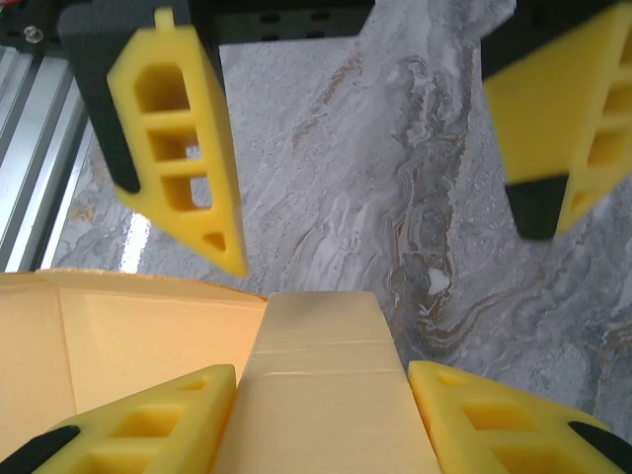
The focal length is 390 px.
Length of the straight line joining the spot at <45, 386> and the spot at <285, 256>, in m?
Around 0.170 m, point to point.
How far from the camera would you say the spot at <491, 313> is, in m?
About 0.303 m from the camera.
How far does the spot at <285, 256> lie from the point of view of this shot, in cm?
Maybe 30.0 cm.
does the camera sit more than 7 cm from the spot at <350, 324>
yep
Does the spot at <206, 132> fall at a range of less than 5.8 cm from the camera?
nope
